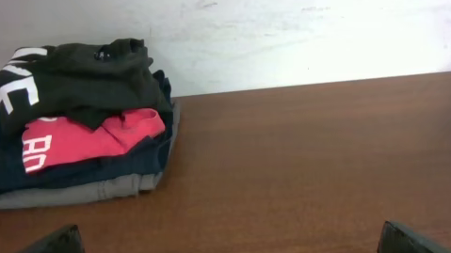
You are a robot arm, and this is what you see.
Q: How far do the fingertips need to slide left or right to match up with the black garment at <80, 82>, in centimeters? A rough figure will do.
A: left by 19 centimeters
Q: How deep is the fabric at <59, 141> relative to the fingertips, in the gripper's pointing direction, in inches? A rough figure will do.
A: approximately 10 inches
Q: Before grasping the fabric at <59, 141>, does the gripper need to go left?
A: yes
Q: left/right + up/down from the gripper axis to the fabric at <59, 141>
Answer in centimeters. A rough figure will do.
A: left by 20 centimeters and down by 10 centimeters
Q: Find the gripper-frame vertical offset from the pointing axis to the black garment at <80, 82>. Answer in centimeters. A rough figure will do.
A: down by 4 centimeters
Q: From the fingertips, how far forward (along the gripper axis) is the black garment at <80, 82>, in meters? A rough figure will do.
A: approximately 0.30 meters
